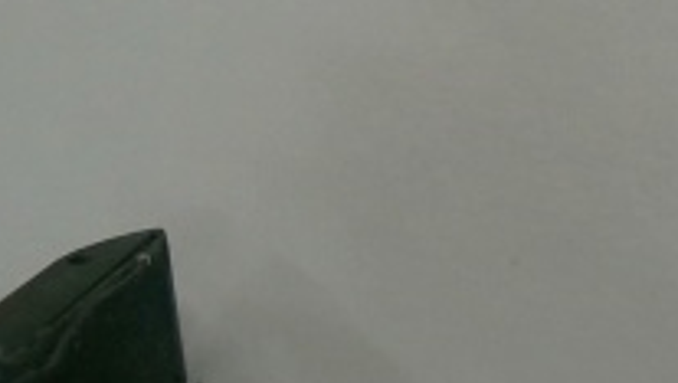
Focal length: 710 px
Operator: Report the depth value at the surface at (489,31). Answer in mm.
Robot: 131 mm.
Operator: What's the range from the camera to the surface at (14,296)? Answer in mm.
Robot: 79 mm.
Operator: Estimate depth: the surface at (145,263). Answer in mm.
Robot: 89 mm.
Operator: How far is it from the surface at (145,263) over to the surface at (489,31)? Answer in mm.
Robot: 76 mm.
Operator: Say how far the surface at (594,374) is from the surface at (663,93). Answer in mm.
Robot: 53 mm.
